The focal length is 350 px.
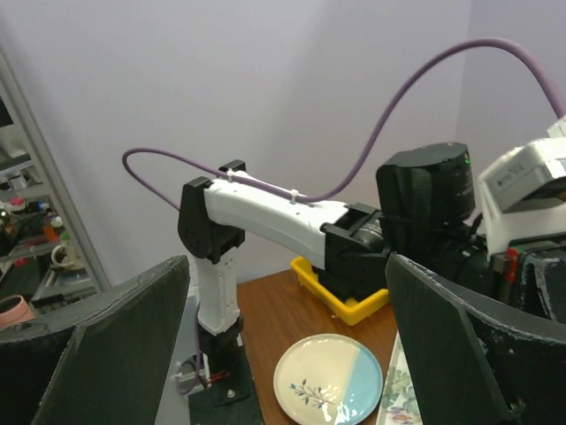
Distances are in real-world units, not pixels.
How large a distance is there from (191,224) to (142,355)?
38.4 cm

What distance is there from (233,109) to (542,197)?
2.341 ft

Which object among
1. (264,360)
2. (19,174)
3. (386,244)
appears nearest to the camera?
(386,244)

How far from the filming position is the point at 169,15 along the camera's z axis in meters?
0.69

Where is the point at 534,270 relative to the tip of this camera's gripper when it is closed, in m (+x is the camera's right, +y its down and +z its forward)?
(0.131, 0.010, 0.033)

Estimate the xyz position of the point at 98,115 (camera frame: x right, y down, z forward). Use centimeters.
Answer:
(-40.5, -21.6, 72.9)

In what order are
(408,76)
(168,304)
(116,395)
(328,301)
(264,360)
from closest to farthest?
(116,395), (168,304), (264,360), (328,301), (408,76)

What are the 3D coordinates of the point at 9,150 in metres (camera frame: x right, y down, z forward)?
(-0.819, -0.198, 1.002)

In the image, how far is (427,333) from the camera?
0.10 metres

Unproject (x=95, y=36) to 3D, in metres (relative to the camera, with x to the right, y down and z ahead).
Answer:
(-0.380, -0.352, 0.669)

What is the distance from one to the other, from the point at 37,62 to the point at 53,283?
780 mm

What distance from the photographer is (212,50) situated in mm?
738

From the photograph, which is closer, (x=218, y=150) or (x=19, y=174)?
(x=218, y=150)

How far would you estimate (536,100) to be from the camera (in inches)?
29.97

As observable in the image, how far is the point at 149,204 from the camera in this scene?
841 millimetres

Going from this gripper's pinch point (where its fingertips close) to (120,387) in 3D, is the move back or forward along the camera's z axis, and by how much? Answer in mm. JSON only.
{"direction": "back", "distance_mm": 60}

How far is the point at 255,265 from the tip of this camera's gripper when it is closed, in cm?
85.6

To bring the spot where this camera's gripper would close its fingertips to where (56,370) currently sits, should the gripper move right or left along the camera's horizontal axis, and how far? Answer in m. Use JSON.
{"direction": "left", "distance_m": 0.043}

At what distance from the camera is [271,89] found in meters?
0.81

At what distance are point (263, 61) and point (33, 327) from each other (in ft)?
2.62

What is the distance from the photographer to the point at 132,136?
2.514 feet

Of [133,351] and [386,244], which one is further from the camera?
[386,244]

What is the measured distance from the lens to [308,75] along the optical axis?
820 mm

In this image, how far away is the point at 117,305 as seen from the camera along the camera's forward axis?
88 millimetres

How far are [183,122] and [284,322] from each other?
0.52 meters

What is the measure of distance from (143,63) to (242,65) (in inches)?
8.12
